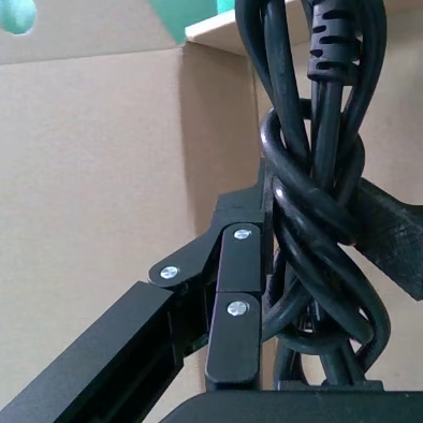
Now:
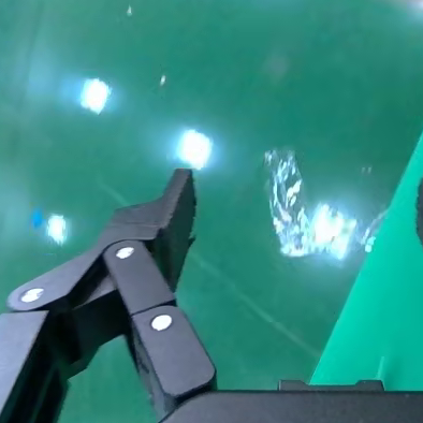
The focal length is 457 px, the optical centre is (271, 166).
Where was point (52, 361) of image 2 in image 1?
on the gripper
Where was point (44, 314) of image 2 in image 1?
on the gripper
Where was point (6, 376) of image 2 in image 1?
on the gripper
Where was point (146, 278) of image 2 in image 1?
on the gripper
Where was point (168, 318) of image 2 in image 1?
on the gripper
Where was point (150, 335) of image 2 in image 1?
on the gripper
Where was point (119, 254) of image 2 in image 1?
on the gripper
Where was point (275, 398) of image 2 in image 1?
on the gripper
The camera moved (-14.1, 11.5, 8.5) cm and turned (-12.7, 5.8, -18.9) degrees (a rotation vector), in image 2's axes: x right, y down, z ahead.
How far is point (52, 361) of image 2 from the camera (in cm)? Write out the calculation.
Match in image 1: it moves with the camera, so can't triangulate
Depth by eye ≈ 9.3 cm
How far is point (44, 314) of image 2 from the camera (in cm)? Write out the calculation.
Match in image 1: it moves with the camera, so can't triangulate
Depth by eye ≈ 9.1 cm
